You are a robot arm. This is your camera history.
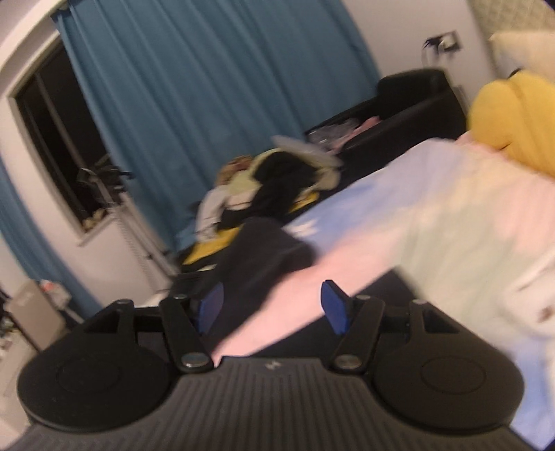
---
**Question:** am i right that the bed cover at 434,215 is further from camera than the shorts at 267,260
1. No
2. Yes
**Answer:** 1

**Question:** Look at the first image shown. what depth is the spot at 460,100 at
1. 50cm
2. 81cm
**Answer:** 2

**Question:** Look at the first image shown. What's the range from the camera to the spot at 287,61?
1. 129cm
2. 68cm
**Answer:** 1

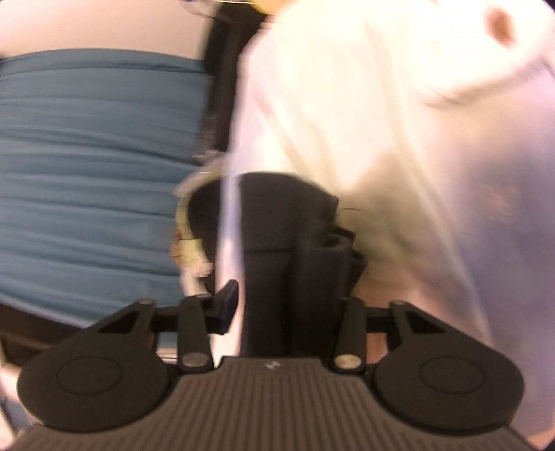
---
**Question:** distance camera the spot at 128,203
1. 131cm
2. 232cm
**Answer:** 1

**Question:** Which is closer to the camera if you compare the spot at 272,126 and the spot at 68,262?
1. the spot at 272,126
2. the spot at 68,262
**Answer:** 1

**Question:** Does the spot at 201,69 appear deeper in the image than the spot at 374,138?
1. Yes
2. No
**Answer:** 1

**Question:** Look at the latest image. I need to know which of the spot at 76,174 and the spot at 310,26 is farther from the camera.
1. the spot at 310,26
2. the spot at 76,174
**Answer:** 2

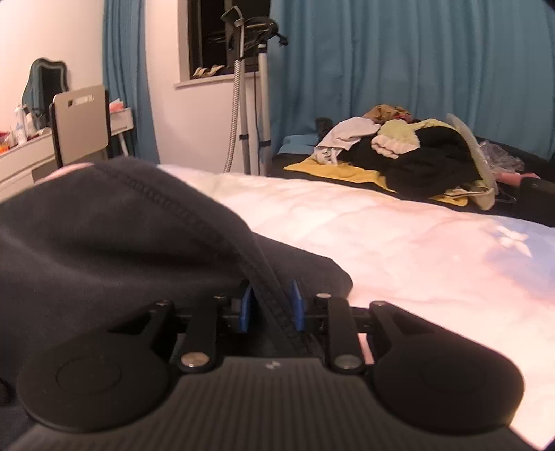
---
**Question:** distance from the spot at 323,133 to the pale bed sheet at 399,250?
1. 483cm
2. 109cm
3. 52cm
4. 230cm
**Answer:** 2

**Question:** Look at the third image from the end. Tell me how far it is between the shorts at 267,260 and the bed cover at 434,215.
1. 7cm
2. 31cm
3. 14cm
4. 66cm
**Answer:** 2

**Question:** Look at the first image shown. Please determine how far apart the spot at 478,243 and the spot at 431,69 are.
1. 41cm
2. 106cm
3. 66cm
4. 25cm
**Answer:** 2

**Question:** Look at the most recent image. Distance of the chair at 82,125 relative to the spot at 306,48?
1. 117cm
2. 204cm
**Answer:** 1

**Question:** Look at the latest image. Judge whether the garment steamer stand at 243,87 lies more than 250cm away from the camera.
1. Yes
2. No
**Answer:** 2

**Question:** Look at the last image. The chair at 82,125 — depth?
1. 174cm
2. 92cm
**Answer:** 2

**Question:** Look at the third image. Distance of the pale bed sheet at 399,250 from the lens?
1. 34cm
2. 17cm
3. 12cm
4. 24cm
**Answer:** 4

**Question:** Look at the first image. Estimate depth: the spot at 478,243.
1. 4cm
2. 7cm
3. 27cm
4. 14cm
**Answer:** 3

